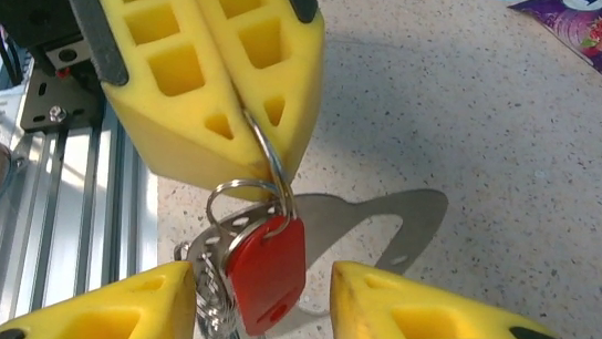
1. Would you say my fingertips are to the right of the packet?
no
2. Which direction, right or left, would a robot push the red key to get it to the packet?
right
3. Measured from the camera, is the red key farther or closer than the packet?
closer
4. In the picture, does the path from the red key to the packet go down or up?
up
